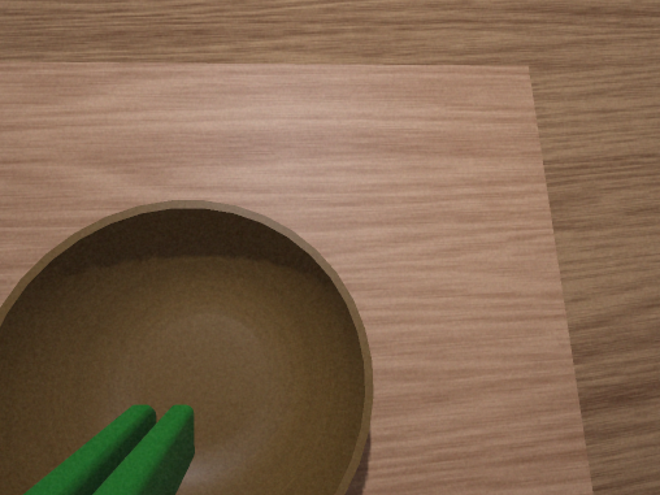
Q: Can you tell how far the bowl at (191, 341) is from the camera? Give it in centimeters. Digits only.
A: 19.3
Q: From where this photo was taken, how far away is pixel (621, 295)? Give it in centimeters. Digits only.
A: 21.2
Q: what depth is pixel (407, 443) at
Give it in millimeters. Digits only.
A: 194
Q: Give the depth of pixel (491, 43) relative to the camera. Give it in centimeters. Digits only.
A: 23.2
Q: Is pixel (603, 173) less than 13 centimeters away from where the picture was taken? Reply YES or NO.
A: NO
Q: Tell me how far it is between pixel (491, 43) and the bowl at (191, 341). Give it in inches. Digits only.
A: 8.2
